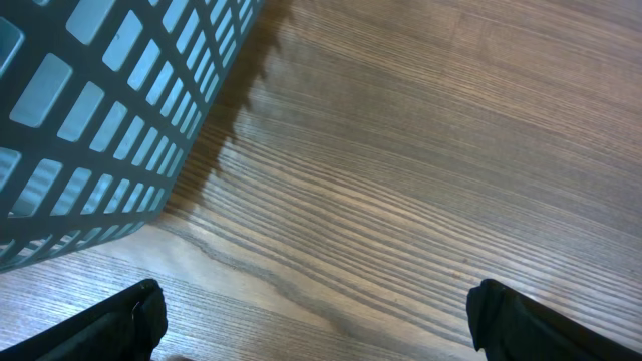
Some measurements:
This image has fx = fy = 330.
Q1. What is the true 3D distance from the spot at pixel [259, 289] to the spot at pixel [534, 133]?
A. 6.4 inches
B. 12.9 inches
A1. B. 12.9 inches

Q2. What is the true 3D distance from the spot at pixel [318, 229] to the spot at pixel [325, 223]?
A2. 0.4 inches

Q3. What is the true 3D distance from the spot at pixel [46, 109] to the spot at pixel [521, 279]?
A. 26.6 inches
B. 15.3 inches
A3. B. 15.3 inches

